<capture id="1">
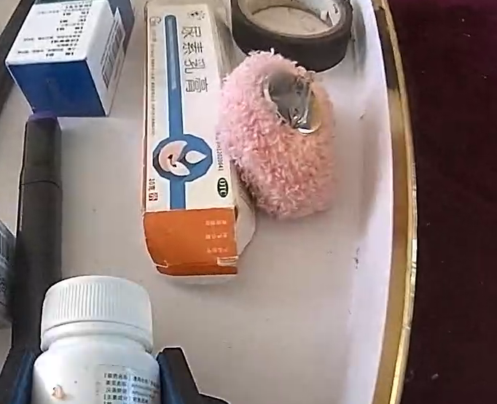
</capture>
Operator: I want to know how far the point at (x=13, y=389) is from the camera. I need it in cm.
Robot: The point at (x=13, y=389) sits about 8.3 cm away.
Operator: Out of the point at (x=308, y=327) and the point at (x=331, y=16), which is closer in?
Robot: The point at (x=308, y=327) sits closer.
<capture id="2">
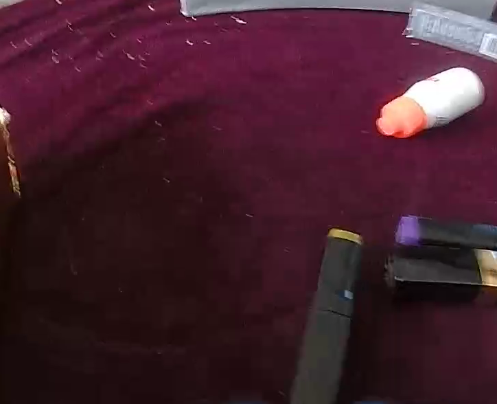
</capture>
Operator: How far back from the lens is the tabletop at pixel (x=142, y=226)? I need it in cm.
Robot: 17.5 cm from the camera.
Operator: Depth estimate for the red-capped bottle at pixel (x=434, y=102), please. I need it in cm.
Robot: 20.6 cm, roughly.
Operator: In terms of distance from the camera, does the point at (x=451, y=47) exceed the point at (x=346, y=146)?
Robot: Yep.
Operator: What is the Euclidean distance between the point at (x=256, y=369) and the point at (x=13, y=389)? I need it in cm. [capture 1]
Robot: About 7.4 cm.
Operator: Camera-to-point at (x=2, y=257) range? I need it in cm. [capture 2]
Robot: 15.7 cm from the camera.
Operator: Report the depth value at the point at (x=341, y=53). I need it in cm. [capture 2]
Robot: 28.2 cm from the camera.
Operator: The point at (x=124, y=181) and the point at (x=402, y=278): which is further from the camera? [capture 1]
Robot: The point at (x=124, y=181) sits farther back.
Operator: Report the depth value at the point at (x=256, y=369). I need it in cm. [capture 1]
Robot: 13.2 cm.
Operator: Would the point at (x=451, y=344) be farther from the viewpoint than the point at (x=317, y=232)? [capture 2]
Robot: Nope.
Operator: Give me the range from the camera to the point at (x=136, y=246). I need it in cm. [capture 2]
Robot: The point at (x=136, y=246) sits about 16.8 cm away.
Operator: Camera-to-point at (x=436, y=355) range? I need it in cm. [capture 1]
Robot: I'd say 14.3 cm.
